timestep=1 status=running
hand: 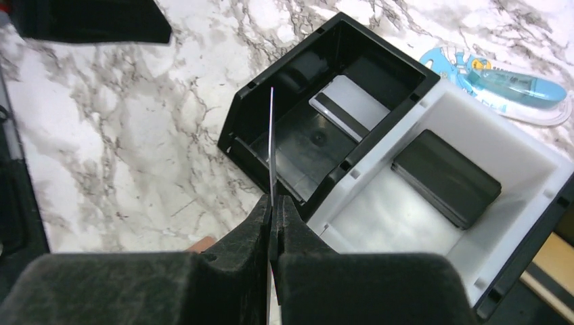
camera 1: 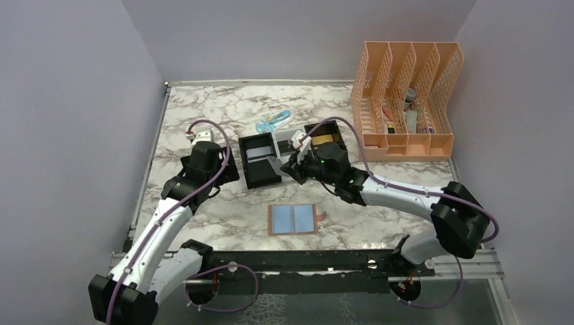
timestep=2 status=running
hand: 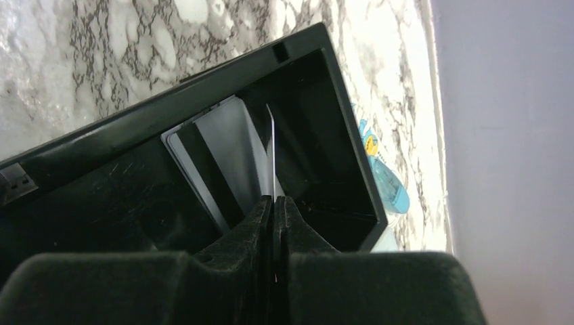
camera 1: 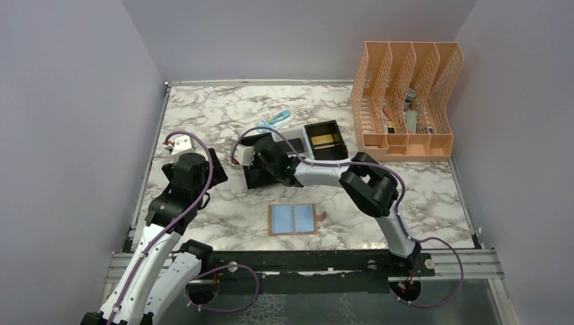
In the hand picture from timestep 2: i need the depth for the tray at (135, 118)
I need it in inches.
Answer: 3.0
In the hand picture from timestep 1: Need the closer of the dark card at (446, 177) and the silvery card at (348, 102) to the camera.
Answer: dark card
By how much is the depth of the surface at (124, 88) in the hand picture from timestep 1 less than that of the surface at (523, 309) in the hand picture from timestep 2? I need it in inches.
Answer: 3.9
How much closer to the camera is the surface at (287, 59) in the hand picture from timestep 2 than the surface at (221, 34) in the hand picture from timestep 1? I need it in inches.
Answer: 11.0
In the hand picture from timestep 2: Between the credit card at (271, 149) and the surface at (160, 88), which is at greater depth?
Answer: credit card at (271, 149)
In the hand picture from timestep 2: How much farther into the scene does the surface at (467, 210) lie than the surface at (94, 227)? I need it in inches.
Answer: 13.6
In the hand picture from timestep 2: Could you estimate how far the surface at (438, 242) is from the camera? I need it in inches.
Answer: 17.7
